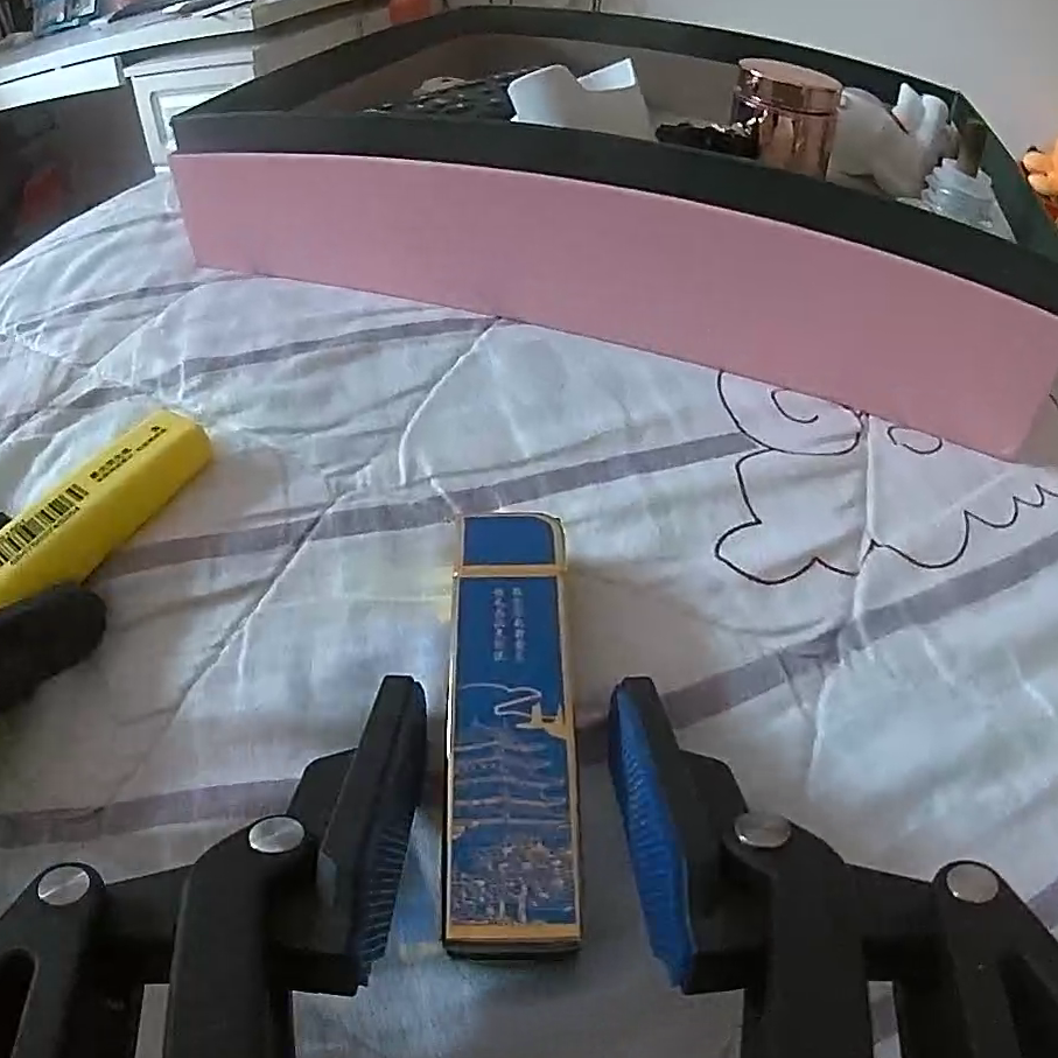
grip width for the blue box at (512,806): 0.8 in
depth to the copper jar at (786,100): 9.1 in
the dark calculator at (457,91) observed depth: 10.0 in
